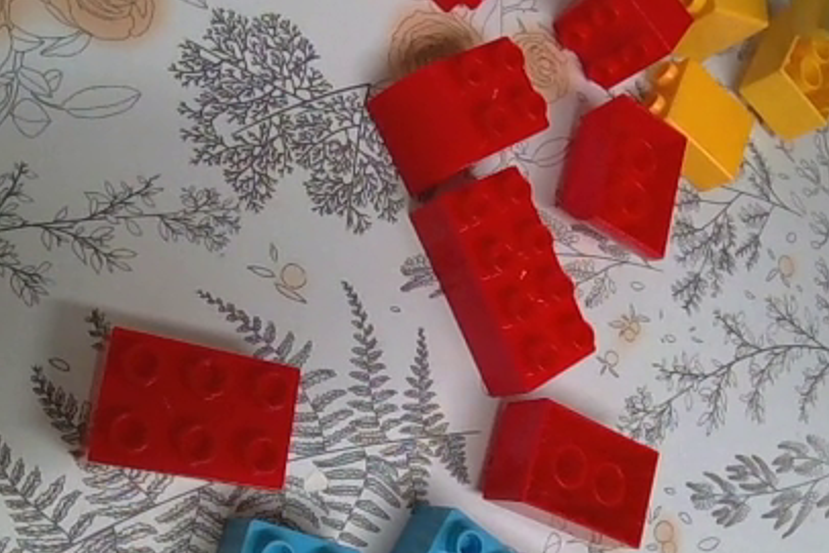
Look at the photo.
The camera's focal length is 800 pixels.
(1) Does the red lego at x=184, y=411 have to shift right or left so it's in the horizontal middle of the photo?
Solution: Right
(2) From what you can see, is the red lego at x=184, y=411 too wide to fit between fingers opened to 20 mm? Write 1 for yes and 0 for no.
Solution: 1
